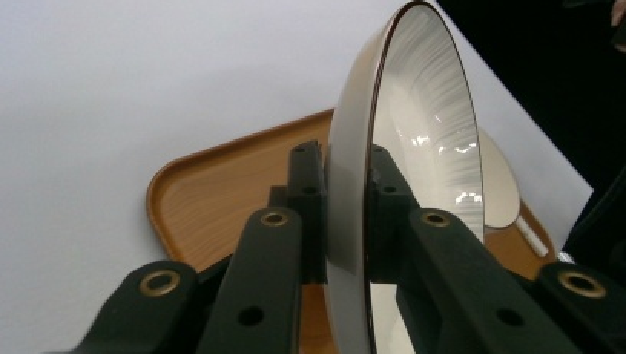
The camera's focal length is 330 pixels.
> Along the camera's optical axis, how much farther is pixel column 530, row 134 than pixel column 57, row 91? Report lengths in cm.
32.6
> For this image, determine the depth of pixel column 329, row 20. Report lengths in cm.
41.2
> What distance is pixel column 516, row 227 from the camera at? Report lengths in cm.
38.7
